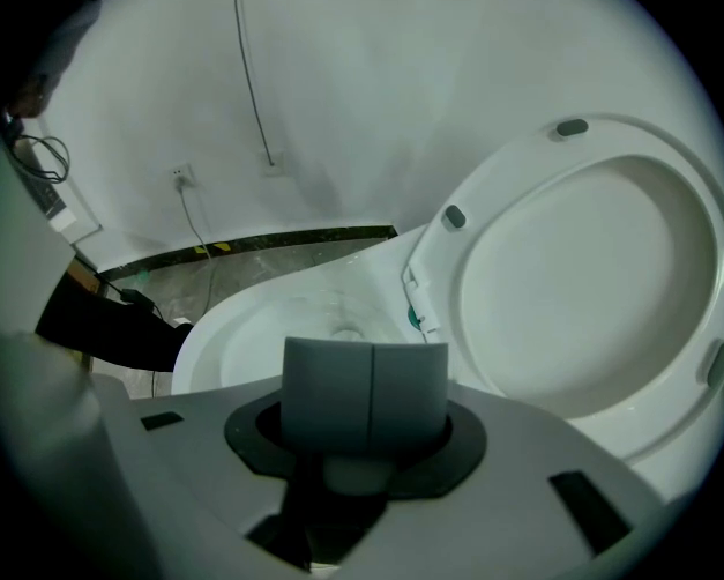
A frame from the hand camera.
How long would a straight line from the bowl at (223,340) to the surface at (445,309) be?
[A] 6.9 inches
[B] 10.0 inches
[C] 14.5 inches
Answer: C
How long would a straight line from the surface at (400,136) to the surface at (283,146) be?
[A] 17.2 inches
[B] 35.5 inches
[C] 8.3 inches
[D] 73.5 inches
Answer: A
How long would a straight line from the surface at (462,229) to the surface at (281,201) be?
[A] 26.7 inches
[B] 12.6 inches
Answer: A
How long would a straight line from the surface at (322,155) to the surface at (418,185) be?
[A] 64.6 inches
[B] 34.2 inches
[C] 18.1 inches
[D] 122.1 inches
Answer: C
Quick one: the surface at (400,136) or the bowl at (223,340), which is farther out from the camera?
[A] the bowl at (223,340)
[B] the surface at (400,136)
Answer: B
